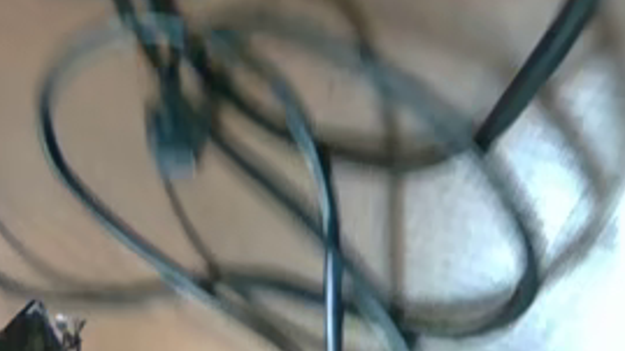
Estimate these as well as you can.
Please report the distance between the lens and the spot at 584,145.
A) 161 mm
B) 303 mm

A) 161 mm

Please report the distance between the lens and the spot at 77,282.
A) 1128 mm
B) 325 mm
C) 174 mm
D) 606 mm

B) 325 mm

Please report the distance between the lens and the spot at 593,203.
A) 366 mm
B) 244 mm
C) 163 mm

C) 163 mm

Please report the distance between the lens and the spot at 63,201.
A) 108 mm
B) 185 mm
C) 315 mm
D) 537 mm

C) 315 mm

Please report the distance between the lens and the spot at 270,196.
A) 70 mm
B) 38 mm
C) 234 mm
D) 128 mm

C) 234 mm

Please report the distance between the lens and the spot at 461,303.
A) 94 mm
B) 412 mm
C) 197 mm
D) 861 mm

C) 197 mm

